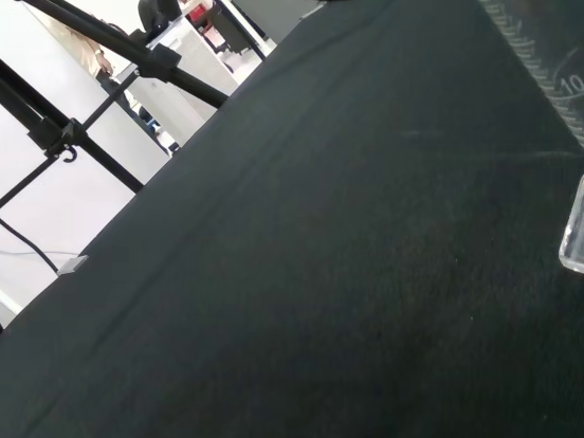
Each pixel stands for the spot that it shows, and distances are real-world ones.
point-to-point distance the spot at pixel column 175, row 190–the spot at pixel column 2, row 66 ... 14.8in
depth reading for the spot at pixel column 92, row 312 ... 17.1in
the spot at pixel column 303, row 401 observed depth ... 7.9in
the spot at pixel column 175, row 190 observed depth ... 21.6in
the spot at pixel column 258, row 302 observed depth ... 10.8in
the spot at pixel column 2, row 66 distance from lens ... 30.9in
measured depth of the spot at pixel column 114, row 288 ... 17.5in
the spot at pixel column 36, row 211 camera range ... 85.7in
